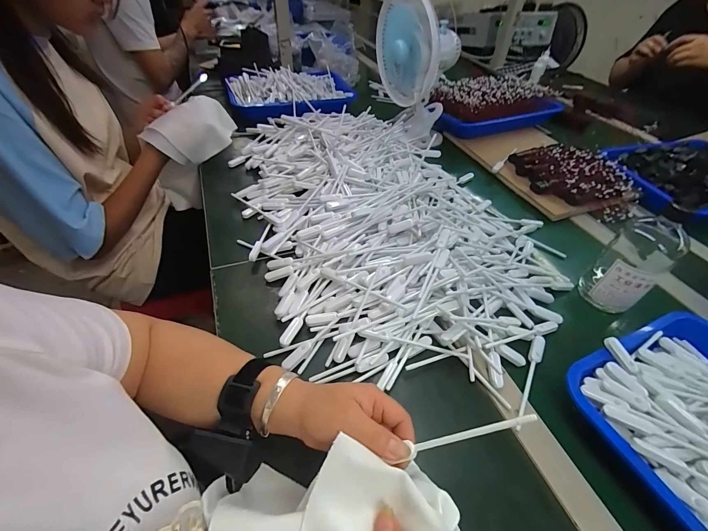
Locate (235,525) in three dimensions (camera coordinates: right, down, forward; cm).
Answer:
(-9.0, 19.6, 24.6)

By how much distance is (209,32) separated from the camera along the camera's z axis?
1.450m

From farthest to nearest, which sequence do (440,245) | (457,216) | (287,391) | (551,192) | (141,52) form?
(141,52) → (551,192) → (457,216) → (440,245) → (287,391)

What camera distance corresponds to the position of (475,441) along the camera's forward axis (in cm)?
35.1

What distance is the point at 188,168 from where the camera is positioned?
0.752m

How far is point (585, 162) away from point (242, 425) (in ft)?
2.796

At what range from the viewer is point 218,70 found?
3.915 ft

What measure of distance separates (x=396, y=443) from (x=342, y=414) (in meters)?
0.051

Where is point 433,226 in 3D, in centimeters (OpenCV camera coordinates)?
(13.1, -6.5, 53.4)

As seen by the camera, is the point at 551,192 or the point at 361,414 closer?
the point at 361,414

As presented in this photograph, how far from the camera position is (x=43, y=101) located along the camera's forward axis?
0.555 metres

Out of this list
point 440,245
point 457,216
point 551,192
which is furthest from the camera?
point 551,192

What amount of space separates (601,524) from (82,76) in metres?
1.129

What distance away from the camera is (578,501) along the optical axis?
1.048 ft

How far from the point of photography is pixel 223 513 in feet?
0.833

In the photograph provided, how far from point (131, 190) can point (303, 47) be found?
119.4cm

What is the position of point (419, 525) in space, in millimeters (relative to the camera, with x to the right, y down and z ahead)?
(47, 186, 232)

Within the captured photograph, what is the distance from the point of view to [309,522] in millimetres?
244

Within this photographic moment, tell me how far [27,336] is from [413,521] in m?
0.287

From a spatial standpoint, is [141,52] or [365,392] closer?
[365,392]

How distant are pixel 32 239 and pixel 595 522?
952mm

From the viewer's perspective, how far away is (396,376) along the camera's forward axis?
15.52 inches

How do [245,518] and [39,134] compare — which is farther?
[39,134]
